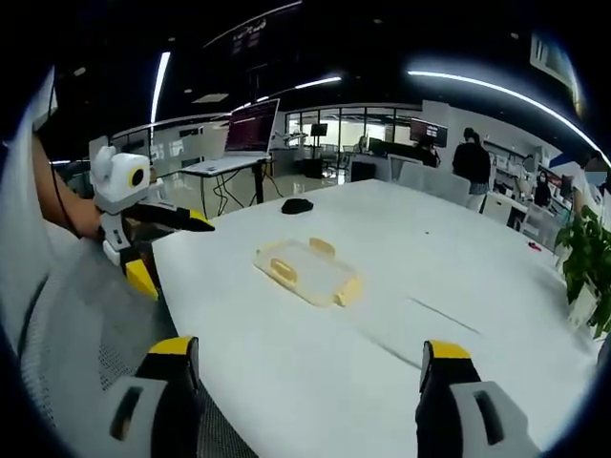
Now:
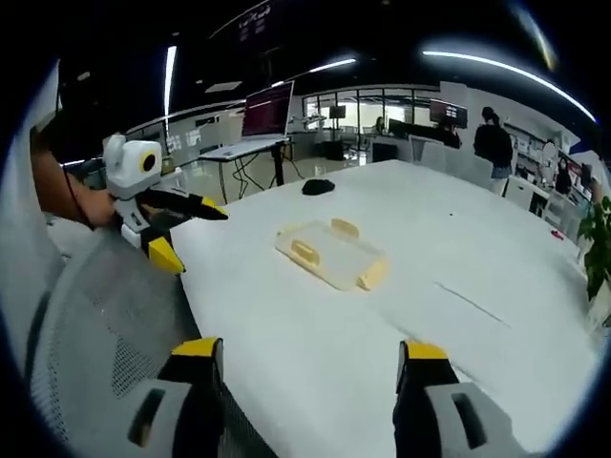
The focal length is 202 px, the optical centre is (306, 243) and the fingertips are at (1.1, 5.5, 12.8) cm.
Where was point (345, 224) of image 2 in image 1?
[322, 243]
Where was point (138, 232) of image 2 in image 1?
[118, 251]
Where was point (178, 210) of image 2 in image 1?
[165, 223]
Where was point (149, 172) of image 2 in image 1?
[137, 187]
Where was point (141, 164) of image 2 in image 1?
[130, 179]
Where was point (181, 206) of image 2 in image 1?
[169, 220]
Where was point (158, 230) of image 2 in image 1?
[136, 251]
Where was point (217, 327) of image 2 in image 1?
[194, 333]
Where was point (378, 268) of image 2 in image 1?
[354, 285]
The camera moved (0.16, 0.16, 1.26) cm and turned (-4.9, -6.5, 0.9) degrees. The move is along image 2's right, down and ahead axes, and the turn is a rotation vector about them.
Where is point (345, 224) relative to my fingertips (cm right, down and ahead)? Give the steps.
Match in image 1: (322, 243)
Lens distortion: small
With the camera's turn undone = (322, 243) rotated by (4.9, 6.5, -0.9) degrees = (345, 225)
Shift in y = 225 − 224 = 1 px, too small to triangulate
Depth by eye ≈ 34.8 cm
Right of the camera = (x − centre x) × depth / focal length = (345 − 306) × 34.8 / 202 = 6.7 cm
Down from the camera = (y − centre y) × depth / focal length = (224 − 243) × 34.8 / 202 = -3.3 cm
From the fingertips = (right, down, depth) − fingertips = (6.7, -3.3, 34.8) − (1.1, 5.5, 12.8) = (5.6, -8.8, 22.0) cm
Is that point where the fingertips would close? no
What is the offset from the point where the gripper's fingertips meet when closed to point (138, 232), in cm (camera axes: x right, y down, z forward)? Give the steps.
Match in image 1: (118, 251)
Lens distortion: too large to triangulate
Depth by eye ≈ 16.7 cm
Right of the camera ≈ -18.8 cm
Down from the camera ≈ -1.3 cm
From the fingertips = (right, down, depth) − fingertips = (-18.8, -1.3, 16.7) − (1.1, 5.5, 12.8) = (-19.9, -6.8, 3.9) cm
Is that point where the fingertips would close? no
